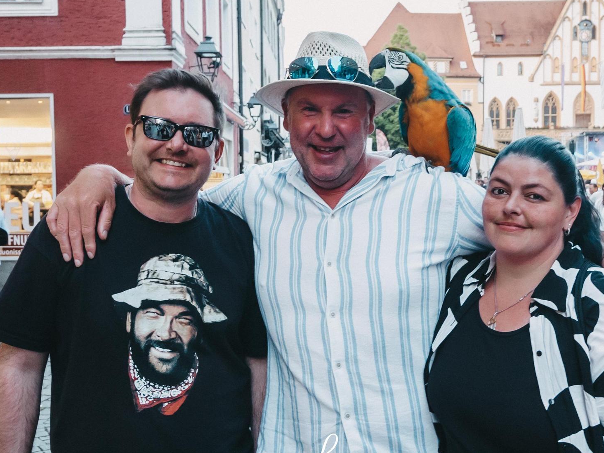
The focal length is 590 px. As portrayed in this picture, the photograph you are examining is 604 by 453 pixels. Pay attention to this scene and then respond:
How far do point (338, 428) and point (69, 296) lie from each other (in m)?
0.89

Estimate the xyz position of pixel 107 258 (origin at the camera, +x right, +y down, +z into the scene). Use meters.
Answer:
(-0.58, 0.10, 1.77)

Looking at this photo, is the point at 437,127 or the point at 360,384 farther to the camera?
the point at 437,127

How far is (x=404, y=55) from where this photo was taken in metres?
2.53

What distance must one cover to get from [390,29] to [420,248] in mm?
51068

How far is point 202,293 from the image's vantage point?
5.96 ft

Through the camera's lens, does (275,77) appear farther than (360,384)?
Yes

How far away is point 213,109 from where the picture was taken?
77.0 inches

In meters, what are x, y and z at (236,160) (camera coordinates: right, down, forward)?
(-1.63, -1.65, 14.70)

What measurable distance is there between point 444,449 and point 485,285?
518 mm

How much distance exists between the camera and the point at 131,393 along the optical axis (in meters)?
1.70

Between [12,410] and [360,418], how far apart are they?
1011 mm

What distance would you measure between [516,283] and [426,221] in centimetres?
35

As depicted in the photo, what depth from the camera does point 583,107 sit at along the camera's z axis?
43896 mm

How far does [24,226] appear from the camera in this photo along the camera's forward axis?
9015 millimetres

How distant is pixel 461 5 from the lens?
5167cm

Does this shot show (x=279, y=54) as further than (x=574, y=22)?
No

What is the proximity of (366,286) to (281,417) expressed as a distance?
1.68 feet

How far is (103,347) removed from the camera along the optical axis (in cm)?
171

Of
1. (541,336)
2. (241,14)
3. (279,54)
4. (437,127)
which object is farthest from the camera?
(279,54)

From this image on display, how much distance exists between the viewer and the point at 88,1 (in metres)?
8.61

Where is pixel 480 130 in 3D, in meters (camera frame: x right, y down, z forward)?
(14.52, -7.80, 47.12)

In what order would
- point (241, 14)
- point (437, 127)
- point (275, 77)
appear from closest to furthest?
point (437, 127), point (241, 14), point (275, 77)
